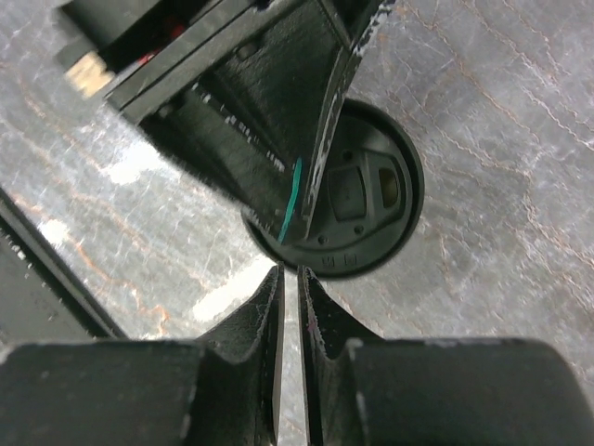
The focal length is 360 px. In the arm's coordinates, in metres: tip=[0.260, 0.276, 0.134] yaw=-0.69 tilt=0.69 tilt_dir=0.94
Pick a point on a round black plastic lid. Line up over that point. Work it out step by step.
Round black plastic lid: pixel (372, 190)
Going straight down, the gripper lands at: (300, 221)
Offset right in the picture: about 0.035 m
Offset up in the picture: about 0.033 m
Picture right, in the arm's axes = (cos(yaw), sin(yaw)) = (cos(-0.69), sin(-0.69)) = (0.771, -0.637)
Picture up, in the arm's axes = (-sin(yaw), cos(yaw)) = (0.637, 0.771)
Move = offset right * picture right + offset up * picture up = 0.035 * (0.771, -0.637) + 0.033 * (0.637, 0.771) = (0.048, 0.003) m
New position = tip + move = (0.260, 0.276) + (0.048, 0.003) = (0.308, 0.279) m
Length of the move = sqrt(0.048^2 + 0.003^2) = 0.048 m
Lined up before the move (within 0.02 m)? 0.048 >= 0.02, so no
